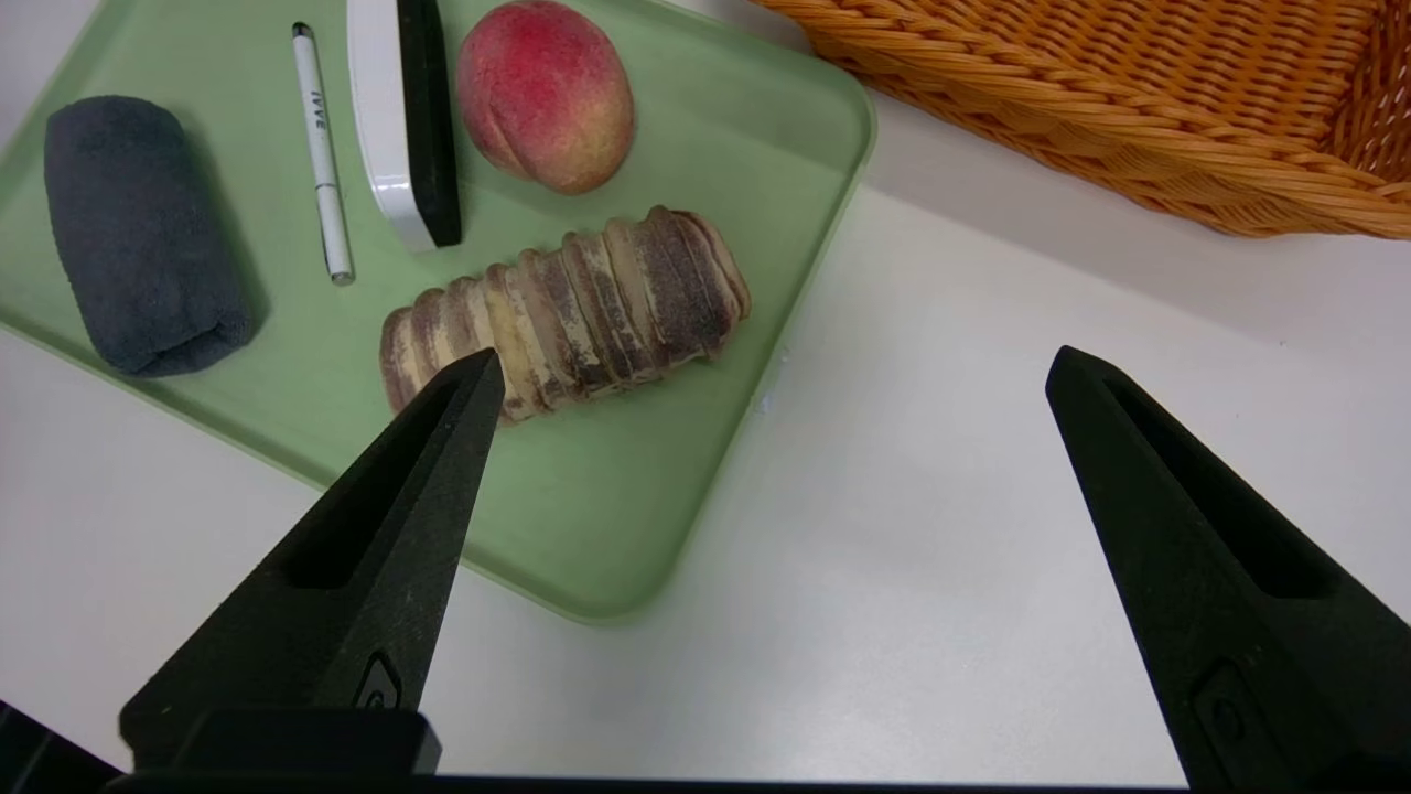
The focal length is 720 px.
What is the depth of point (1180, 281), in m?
0.309
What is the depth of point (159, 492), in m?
0.320
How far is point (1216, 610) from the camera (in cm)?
7.5
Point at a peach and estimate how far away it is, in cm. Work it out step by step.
Position in the image: (541, 75)
Opposite edges: (460, 51), (632, 136)
Size in the image = √((632 - 460)² + (136 - 51)²) = 192 px
Real size ≈ 7.3 cm
Depth = focal length × real size / size in the image = 720 × 7.3 / 192 = 27.4 cm
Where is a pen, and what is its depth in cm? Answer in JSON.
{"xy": [305, 56], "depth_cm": 34.8}
